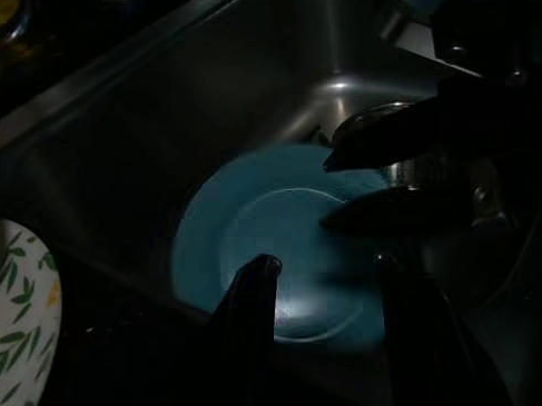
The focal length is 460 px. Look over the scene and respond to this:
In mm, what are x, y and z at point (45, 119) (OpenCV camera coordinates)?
(-174, -64, 356)

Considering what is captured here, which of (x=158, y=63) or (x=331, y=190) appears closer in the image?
(x=331, y=190)

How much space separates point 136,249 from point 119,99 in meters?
0.14

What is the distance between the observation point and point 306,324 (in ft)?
0.69

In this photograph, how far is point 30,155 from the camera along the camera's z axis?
0.34m

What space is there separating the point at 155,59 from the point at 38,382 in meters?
0.33

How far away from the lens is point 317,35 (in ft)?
1.86

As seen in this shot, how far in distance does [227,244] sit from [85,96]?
0.23 metres

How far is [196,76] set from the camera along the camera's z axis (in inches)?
18.03

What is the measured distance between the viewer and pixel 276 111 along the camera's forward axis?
56.9cm

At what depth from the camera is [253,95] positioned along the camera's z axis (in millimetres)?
530

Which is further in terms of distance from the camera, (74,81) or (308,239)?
(74,81)

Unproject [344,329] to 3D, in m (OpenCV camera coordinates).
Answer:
(0.034, 0.059, 0.204)

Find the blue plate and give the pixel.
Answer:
(271, 246)

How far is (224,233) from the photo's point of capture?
0.747 feet

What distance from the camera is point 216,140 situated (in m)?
0.50

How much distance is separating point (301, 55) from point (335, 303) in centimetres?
42.9

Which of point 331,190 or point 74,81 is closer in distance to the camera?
point 331,190
